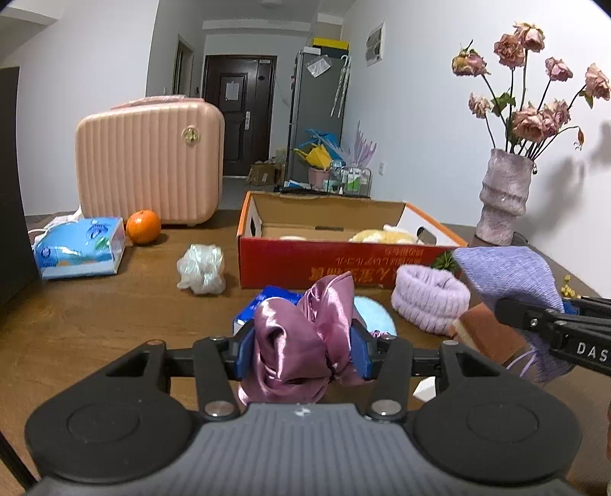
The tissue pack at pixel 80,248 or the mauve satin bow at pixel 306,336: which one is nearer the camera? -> mauve satin bow
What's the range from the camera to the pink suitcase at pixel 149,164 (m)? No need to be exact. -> 0.44
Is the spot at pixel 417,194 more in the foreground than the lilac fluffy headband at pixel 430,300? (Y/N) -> N
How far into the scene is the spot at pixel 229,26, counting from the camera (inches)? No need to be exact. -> 127
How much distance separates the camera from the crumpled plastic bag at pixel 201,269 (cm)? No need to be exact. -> 32
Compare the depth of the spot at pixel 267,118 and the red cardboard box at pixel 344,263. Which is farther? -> spot at pixel 267,118
